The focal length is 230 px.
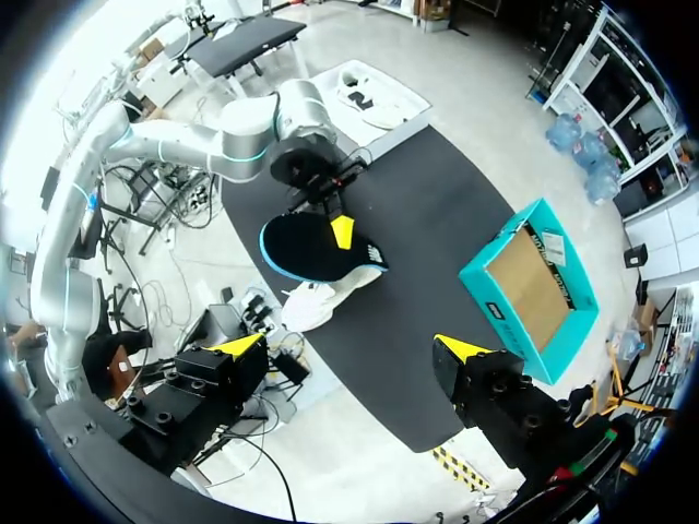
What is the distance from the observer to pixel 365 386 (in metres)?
0.54

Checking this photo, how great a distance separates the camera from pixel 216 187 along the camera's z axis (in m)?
0.69

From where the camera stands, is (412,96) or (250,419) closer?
(412,96)

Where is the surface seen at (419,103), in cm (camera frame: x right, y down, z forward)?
(21.4, -48.1, 58.1)

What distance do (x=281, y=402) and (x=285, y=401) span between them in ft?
0.11

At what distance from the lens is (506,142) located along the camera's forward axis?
144.5 centimetres

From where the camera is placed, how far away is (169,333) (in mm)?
1372

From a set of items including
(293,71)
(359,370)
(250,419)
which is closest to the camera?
(359,370)

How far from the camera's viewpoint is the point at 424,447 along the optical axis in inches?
19.24

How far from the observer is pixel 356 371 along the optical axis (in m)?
0.55

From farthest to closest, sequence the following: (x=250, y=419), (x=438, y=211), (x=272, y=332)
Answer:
(x=272, y=332) > (x=250, y=419) > (x=438, y=211)

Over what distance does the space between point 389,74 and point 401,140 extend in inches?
67.43

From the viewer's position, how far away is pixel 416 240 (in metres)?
0.59

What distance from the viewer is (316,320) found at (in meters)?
0.53

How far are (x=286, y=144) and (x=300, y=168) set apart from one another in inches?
1.57

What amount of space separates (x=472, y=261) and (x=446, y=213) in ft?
0.50

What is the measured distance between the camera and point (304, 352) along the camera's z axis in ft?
3.88

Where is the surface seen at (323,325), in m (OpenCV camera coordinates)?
(-0.071, 0.176, 0.577)

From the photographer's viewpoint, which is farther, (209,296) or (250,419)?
(209,296)

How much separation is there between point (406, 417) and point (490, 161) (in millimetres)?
1754

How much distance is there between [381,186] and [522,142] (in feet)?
6.00

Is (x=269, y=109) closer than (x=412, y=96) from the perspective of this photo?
Yes

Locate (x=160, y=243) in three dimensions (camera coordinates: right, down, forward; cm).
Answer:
(-167.7, -11.9, 151.4)
